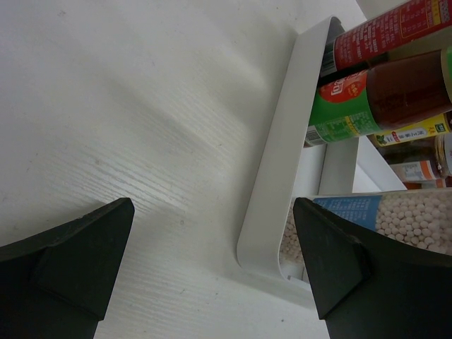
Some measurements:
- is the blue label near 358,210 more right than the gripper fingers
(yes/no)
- yes
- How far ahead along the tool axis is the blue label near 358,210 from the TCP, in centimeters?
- about 1.2 cm
